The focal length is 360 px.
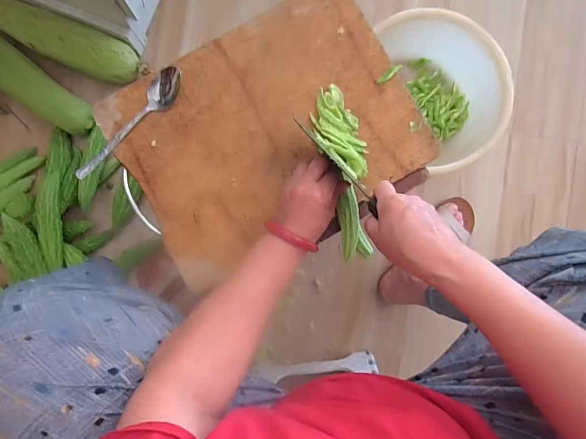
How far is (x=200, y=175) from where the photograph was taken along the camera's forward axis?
49.0cm

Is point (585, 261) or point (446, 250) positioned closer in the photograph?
point (446, 250)

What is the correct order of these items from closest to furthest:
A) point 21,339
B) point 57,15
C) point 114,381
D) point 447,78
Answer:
point 21,339, point 114,381, point 57,15, point 447,78

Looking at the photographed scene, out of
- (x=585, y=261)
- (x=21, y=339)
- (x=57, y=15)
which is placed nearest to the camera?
(x=21, y=339)

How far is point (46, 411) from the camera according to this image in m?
0.286

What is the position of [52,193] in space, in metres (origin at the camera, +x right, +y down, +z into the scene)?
(-0.432, -0.048, 0.635)

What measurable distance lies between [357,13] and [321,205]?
0.933 ft

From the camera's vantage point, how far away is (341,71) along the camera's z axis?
501 millimetres

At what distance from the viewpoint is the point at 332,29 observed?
0.499 metres

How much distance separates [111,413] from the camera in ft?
1.020

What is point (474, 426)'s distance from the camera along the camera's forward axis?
378mm

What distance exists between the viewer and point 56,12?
62.3 cm

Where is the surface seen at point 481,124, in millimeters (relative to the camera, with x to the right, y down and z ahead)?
(354, -180, 699)

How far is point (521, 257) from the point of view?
481 mm

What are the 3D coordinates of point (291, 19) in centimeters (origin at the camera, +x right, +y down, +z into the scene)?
(-0.3, -27.5, 49.6)

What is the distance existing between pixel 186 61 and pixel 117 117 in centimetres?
12.1

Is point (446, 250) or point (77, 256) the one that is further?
point (77, 256)

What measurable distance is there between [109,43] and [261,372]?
0.665 m

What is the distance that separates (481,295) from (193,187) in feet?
1.177

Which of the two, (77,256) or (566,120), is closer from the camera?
(77,256)

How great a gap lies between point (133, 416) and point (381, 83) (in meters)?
0.474

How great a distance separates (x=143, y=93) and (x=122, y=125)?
0.053 metres

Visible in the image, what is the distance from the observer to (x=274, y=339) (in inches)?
27.75
